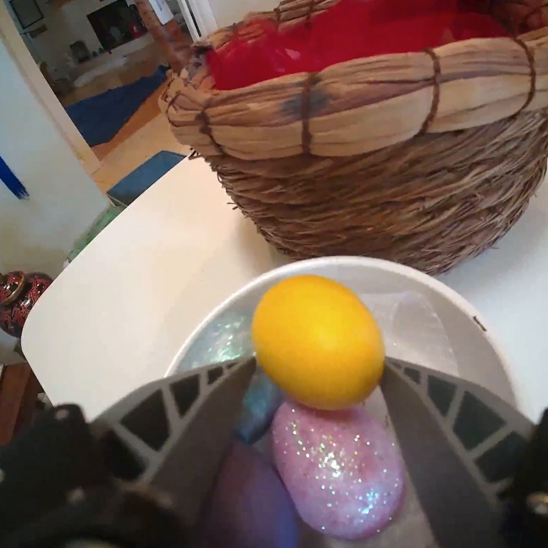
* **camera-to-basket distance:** 12.0 cm.
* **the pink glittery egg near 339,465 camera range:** 10.0 cm.
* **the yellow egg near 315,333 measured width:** 4.7 cm.
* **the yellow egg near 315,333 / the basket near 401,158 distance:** 7.1 cm.
